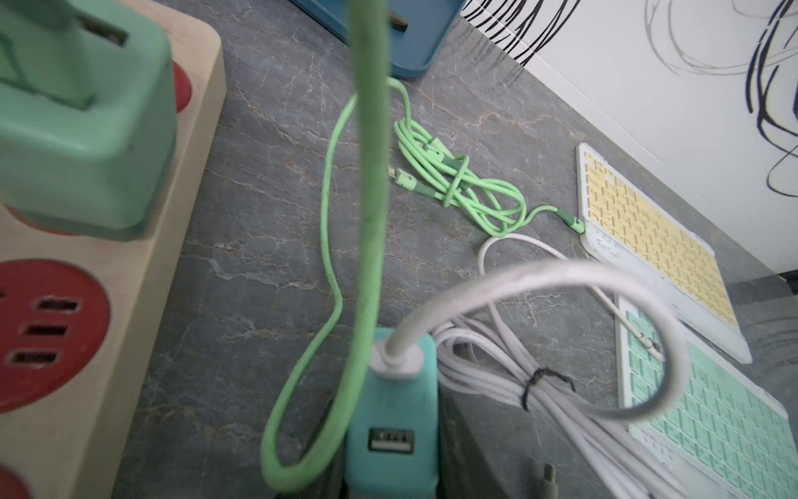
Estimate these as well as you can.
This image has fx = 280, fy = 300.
Up or down in my own frame, to aim at the green charger at (87, 85)?
=> up
gripper to the green charger at (87, 85): go left or go right?
=> left
The gripper must shift which way to line up with the beige power strip at (62, 435), left or right?
=> left
